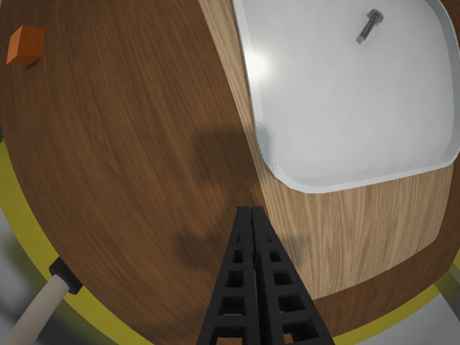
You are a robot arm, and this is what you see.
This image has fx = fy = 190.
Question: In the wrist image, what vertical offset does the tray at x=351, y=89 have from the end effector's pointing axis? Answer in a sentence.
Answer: In the gripper frame, the vertical correction needed to align with the tray at x=351, y=89 is 63 mm up.

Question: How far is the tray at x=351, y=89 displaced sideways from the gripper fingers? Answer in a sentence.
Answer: Relative to the jaws, the side-to-side position of the tray at x=351, y=89 is 91 mm right.

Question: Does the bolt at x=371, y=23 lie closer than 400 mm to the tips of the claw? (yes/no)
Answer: yes

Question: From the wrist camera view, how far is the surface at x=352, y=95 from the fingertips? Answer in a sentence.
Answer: The straight-line distance between the gripper tips and the surface at x=352, y=95 is 132 mm.

